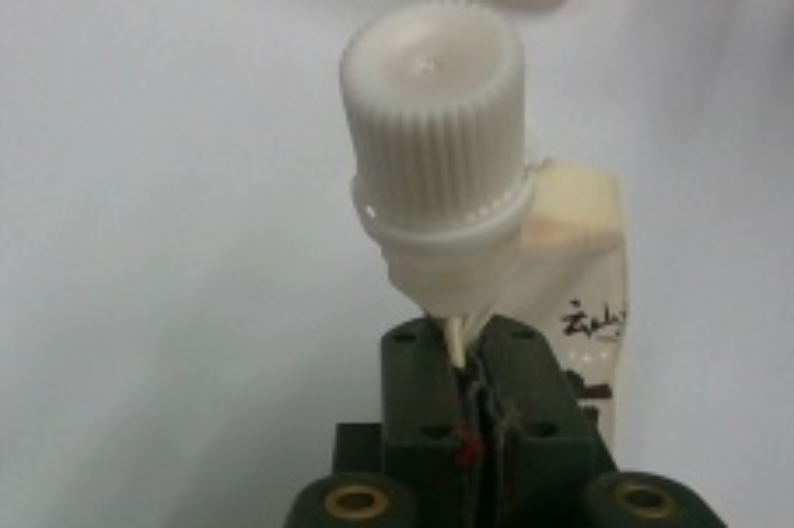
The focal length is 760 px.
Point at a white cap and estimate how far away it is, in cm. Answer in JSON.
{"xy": [431, 57], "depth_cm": 7.4}
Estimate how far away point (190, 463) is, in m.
0.180
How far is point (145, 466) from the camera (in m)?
0.178
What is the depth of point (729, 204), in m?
0.229
